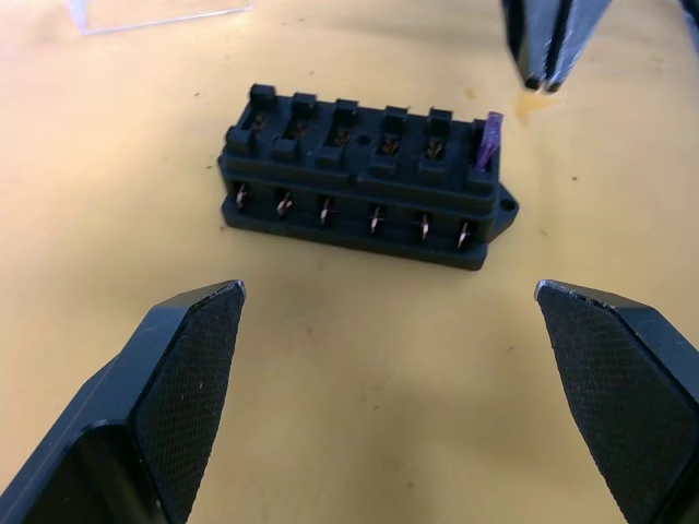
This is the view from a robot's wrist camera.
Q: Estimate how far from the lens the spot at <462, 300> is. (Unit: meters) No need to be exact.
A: Somewhere near 0.14 m.
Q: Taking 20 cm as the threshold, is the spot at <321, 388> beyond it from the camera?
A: No.
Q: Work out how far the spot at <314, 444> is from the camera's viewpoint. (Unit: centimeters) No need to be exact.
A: Maybe 11 cm.
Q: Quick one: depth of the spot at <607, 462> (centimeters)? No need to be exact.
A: The depth is 8 cm.
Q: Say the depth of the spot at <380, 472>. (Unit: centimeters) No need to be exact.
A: The camera is 11 cm from the spot at <380, 472>.
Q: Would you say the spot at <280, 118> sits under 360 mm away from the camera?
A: Yes.
